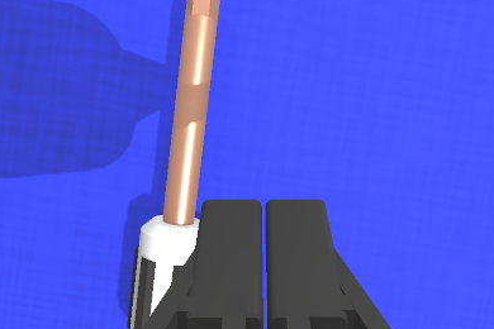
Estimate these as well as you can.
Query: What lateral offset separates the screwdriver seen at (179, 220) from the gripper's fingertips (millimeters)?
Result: From here, 24 millimeters to the left.
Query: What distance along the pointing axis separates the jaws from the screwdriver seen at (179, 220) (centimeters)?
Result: The screwdriver seen at (179, 220): 4.8 centimeters.
